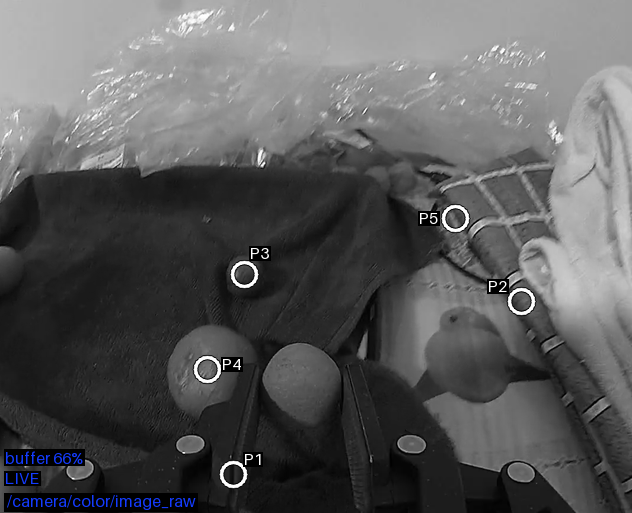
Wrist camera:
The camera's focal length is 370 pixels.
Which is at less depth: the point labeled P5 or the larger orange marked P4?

The larger orange marked P4

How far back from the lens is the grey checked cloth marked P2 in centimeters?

17.5 cm

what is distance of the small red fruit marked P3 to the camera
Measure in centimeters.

19.3 cm

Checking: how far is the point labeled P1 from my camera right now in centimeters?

6.6 cm

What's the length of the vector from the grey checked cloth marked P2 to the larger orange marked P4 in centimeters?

16.1 cm

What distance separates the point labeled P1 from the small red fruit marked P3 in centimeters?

13.4 cm

